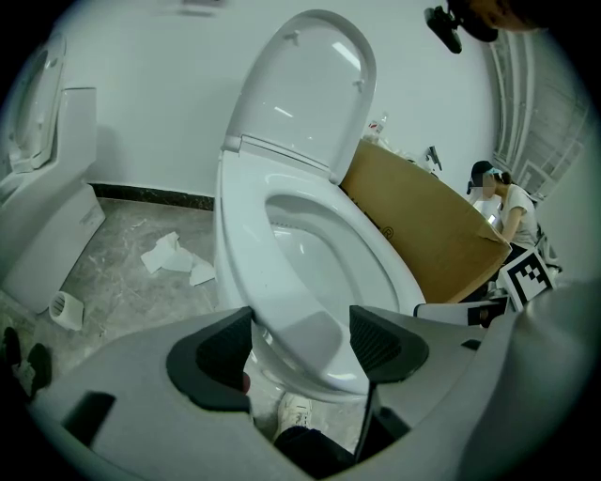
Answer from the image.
Of the spot at (331, 146) and the spot at (235, 130), the one sitting further away is the spot at (331, 146).
The spot at (324, 216) sits 382 millimetres from the camera.
The spot at (206, 301) and the spot at (324, 216) sit about 504 millimetres from each other.
The z-distance from the camera to the spot at (396, 217) is 328 millimetres.
The distance between the lens and the spot at (369, 213) is 399 millimetres.
From the viewpoint of this photo, the spot at (206, 301) is 439 millimetres away.
In this image, the depth of the spot at (250, 166) is roughly 273 millimetres.
Measured in 3D, the distance from the spot at (396, 217) to the spot at (369, 213) is 86 millimetres.
